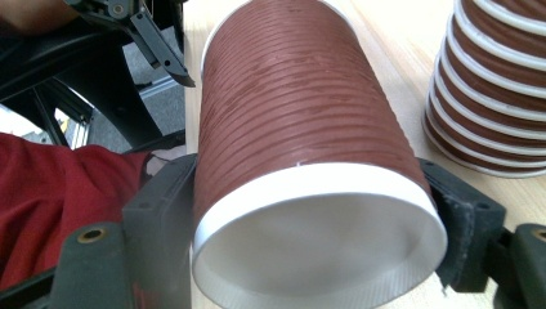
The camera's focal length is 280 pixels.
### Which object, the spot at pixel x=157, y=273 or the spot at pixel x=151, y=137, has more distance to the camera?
The spot at pixel x=151, y=137.

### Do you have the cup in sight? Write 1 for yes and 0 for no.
1

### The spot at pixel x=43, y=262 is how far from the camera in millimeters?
229 millimetres.

